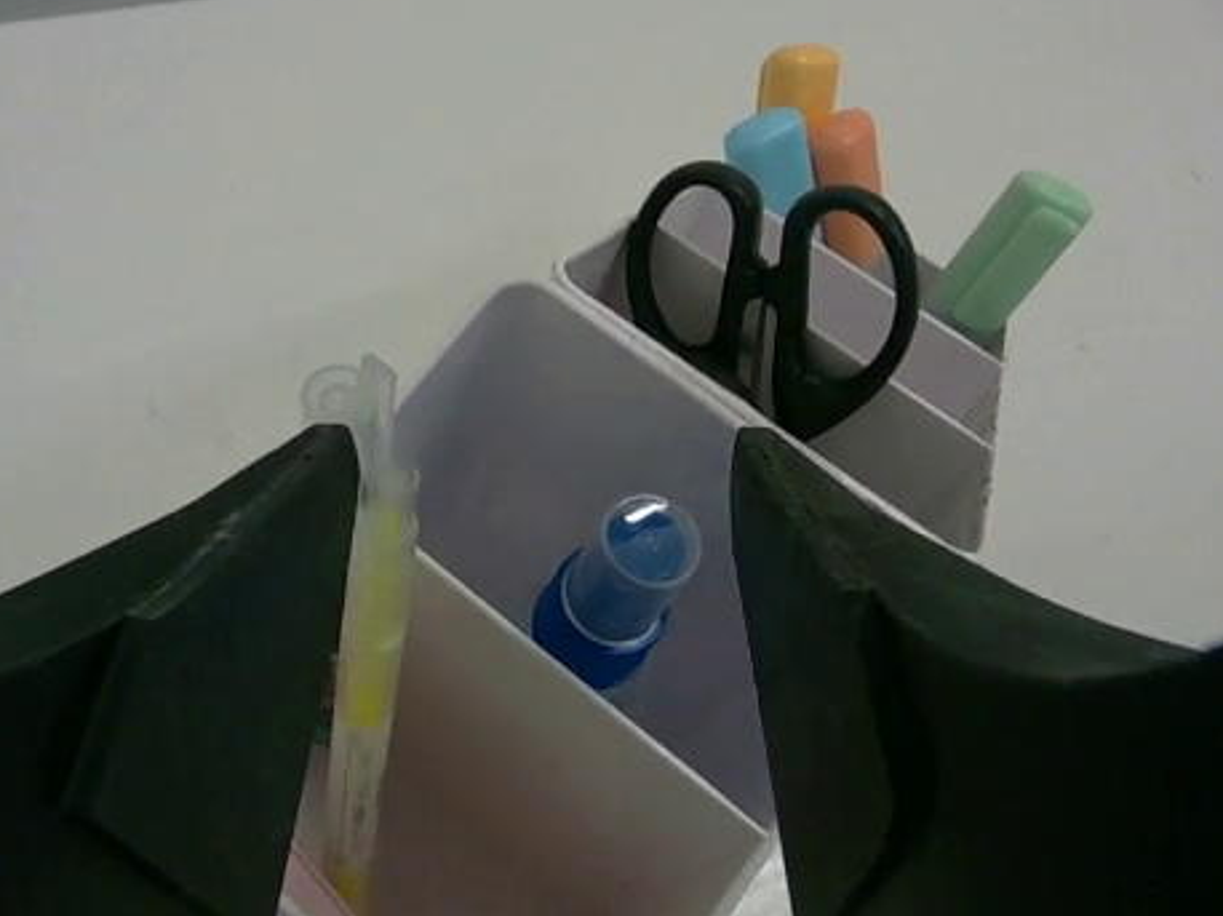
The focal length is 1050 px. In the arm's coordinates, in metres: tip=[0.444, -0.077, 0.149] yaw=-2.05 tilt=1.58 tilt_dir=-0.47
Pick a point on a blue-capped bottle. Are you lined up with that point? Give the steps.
Blue-capped bottle: at (604, 607)
Where the gripper would land if lowered vertically: (424, 771)
Offset right in the picture: about 0.018 m
Offset up in the picture: about -0.006 m, after correcting for the viewing angle (in raw pixels, the point is above the landing spot)
Picture right, in the arm's axes = (cos(yaw), sin(yaw)) = (cos(-2.05), sin(-2.05)) = (-0.461, -0.887)
Picture up, in the arm's axes = (-sin(yaw), cos(yaw)) = (0.887, -0.461)
Move = offset right * picture right + offset up * picture up = 0.018 * (-0.461, -0.887) + (-0.006) * (0.887, -0.461) = (-0.014, -0.013) m
Target = tip + move = (0.444, -0.077) + (-0.014, -0.013) = (0.430, -0.090) m
Length of the move = sqrt((-0.014)^2 + (-0.013)^2) = 0.019 m
Lined up (within 0.02 m)? 0.019 < 0.02, so yes
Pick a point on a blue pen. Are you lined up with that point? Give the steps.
Blue pen: at (765, 145)
Where the gripper would land if lowered vertically: (424, 771)
Offset right in the picture: about 0.065 m
Offset up in the picture: about 0.133 m
Picture right, in the arm's axes = (cos(yaw), sin(yaw)) = (cos(-2.05), sin(-2.05)) = (-0.461, -0.887)
Picture up, in the arm's axes = (-sin(yaw), cos(yaw)) = (0.887, -0.461)
Move = offset right * picture right + offset up * picture up = 0.065 * (-0.461, -0.887) + 0.133 * (0.887, -0.461) = (0.088, -0.119) m
Target = tip + move = (0.444, -0.077) + (0.088, -0.119) = (0.532, -0.196) m
Length of the move = sqrt(0.088^2 + (-0.119)^2) = 0.148 m
Lined up (within 0.02 m)? 0.148 >= 0.02, so no
